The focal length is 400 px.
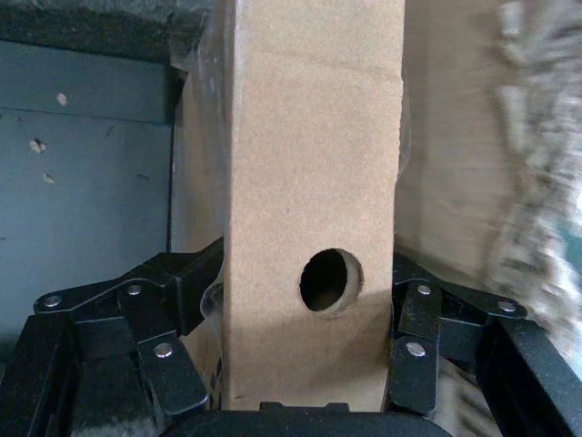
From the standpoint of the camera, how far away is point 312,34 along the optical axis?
10.6 cm

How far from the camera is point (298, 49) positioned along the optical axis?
10.5 centimetres

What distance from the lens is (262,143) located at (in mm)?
103

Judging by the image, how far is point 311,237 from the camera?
0.110m

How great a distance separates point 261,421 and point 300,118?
73 millimetres

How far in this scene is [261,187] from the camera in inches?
4.10

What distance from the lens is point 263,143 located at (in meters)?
0.103

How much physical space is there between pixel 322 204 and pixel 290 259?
0.017 metres

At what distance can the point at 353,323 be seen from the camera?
0.116 metres

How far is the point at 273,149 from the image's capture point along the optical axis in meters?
0.104

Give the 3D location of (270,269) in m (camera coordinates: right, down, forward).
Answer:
(-0.006, 0.014, 0.107)

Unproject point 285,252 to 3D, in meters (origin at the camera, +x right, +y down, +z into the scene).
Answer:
(-0.002, 0.009, 0.108)
